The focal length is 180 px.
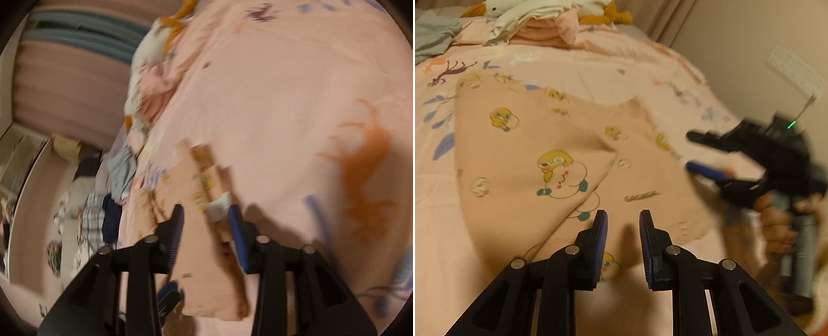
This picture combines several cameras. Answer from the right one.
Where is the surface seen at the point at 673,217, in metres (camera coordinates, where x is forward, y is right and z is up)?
(0.161, 0.048, -0.045)

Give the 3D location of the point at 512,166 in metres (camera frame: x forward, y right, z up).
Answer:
(0.123, -0.084, 0.001)

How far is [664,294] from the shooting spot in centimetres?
11.8

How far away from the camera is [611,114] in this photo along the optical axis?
23.8 centimetres

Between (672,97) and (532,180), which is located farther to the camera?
(672,97)

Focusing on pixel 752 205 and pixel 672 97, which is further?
pixel 672 97

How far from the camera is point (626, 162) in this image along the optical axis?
0.185m

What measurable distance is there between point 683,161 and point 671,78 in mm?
467

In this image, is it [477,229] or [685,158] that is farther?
[685,158]

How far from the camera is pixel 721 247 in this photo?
0.569 ft

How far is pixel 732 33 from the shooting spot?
87.8 centimetres

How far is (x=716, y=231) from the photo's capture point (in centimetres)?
18.7

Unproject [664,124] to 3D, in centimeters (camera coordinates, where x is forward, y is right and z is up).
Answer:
(32.2, 7.9, 8.0)

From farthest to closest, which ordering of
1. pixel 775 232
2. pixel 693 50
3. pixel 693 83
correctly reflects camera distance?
pixel 693 50, pixel 693 83, pixel 775 232

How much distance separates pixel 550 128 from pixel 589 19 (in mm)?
707

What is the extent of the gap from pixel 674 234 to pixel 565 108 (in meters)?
0.190

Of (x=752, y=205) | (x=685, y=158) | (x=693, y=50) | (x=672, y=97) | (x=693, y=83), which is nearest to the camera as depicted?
(x=752, y=205)

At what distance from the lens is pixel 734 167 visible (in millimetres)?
318

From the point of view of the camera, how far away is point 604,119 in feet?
0.744

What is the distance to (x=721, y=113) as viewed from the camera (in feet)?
1.899

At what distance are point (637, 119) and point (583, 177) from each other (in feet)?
0.427

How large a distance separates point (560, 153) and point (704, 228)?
160mm

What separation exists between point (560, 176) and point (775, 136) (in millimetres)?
192
